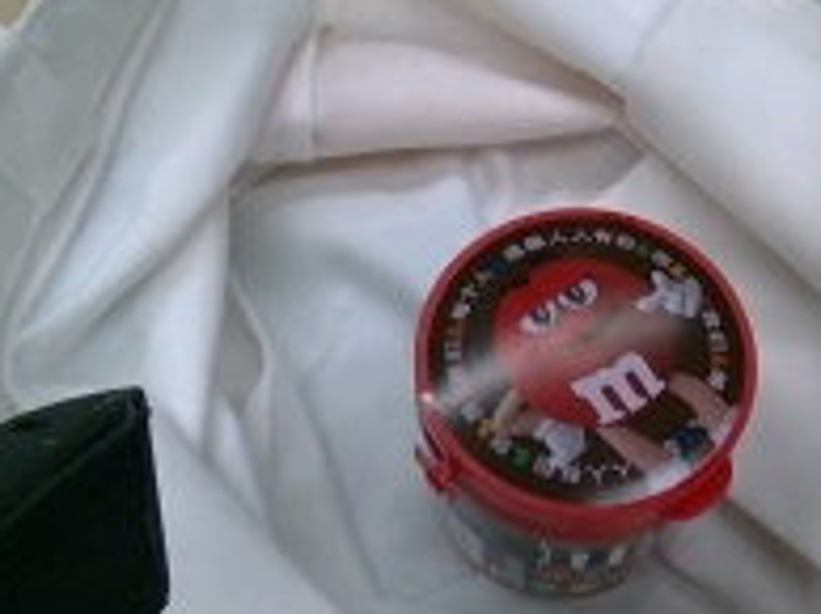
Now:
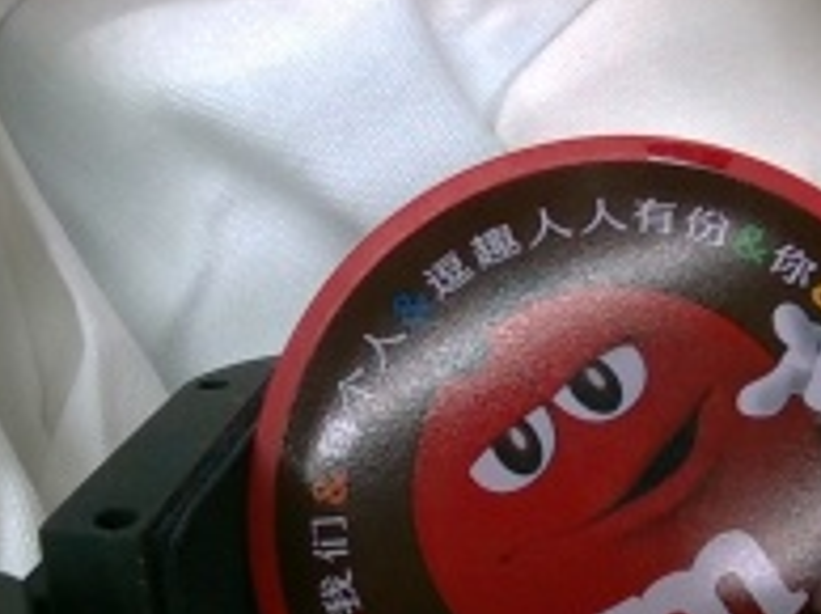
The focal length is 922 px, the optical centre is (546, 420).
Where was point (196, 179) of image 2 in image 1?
[336, 293]
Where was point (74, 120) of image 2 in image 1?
[266, 254]
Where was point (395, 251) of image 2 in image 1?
[489, 249]
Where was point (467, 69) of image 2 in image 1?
hidden
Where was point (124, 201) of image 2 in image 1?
[289, 301]
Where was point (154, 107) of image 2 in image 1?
[317, 250]
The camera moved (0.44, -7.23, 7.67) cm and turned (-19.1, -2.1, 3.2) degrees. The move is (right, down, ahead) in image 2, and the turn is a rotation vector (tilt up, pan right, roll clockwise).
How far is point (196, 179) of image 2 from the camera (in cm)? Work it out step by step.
Match in image 1: (336, 293)
Lens distortion: small
Corrected for the turn = (336, 293) rotated by (19.1, 2.1, -3.2) degrees = (334, -33)
Disparity in y = -33 - 179 = -212 px
Pixels from centre = -33 - 420 = -453 px
Depth = (focal length * move down - pixels from centre * move ahead) / disparity = (922 * (-7.23) - (-453) * 7.67) / (-212) = (-6666.06 - (-3474.51)) / (-212) = -3191.55 / (-212) = 15.1 cm
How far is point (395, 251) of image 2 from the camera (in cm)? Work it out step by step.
Match in image 1: (489, 249)
Lens distortion: small
Corrected for the turn = (489, 249) rotated by (19.1, 2.1, -3.2) degrees = (498, -100)
Disparity in y = -100 - 251 = -351 px
Pixels from centre = -100 - 420 = -520 px
Depth = (focal length * move down - pixels from centre * move ahead) / disparity = (922 * (-7.23) - (-520) * 7.67) / (-351) = (-6666.06 - (-3988.4)) / (-351) = -2677.66 / (-351) = 7.6 cm
